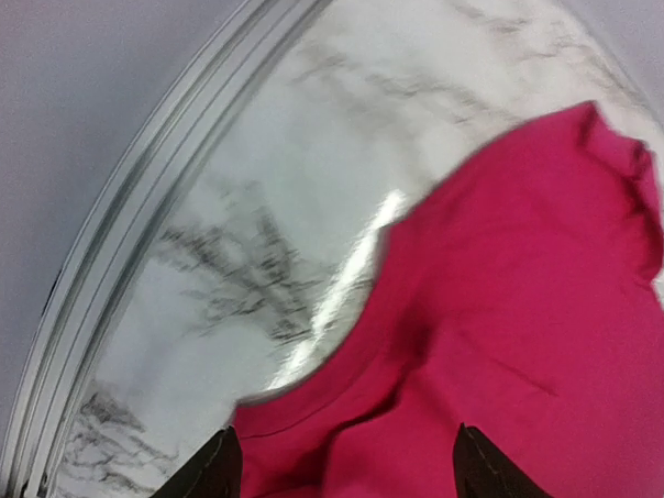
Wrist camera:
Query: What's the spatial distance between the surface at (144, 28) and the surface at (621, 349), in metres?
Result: around 0.442 metres
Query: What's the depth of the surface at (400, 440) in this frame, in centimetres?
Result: around 22.5 centimetres
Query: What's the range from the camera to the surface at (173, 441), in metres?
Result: around 0.197 metres
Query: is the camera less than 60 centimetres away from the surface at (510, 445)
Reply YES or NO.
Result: YES
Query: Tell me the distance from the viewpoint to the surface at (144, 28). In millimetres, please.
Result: around 136 millimetres
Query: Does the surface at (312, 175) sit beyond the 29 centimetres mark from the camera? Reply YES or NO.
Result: NO
